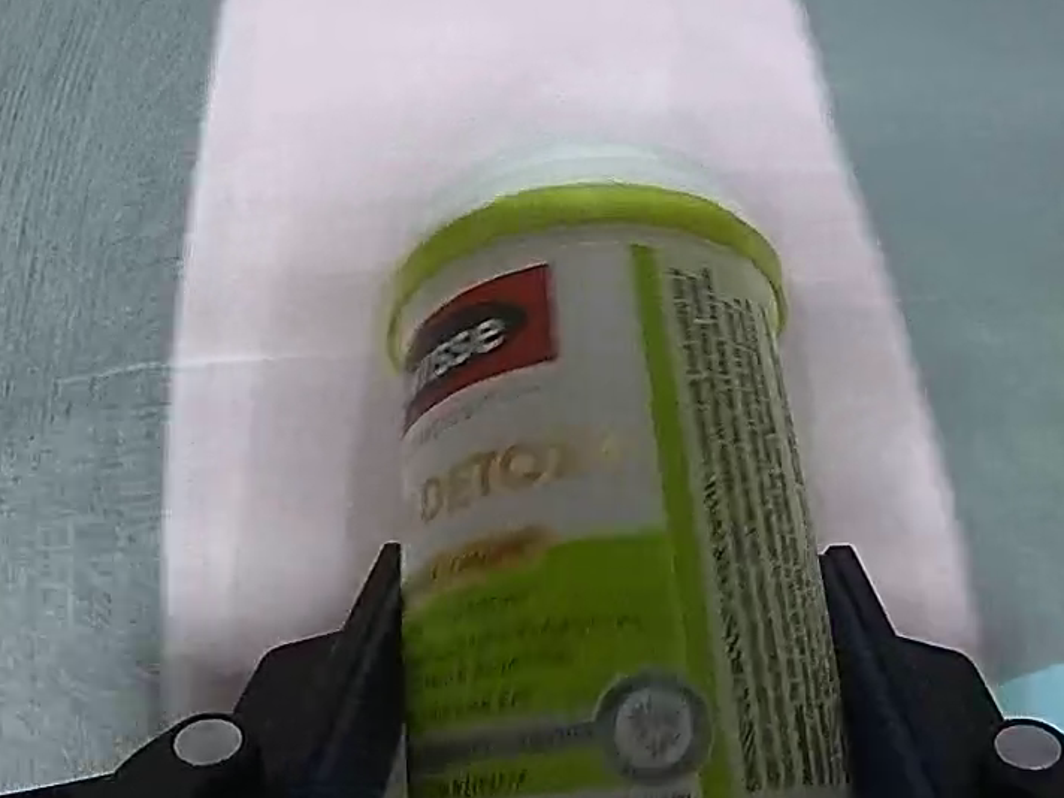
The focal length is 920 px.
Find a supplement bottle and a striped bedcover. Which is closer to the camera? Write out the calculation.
Supplement bottle: pixel (625, 570), depth: about 9.3 cm
Striped bedcover: pixel (1013, 91), depth: about 21.2 cm
Compare the depths: 9.3 < 21.2
Closer to the camera: supplement bottle
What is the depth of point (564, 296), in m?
0.109
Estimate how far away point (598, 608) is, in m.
0.091
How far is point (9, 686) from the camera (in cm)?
11.6
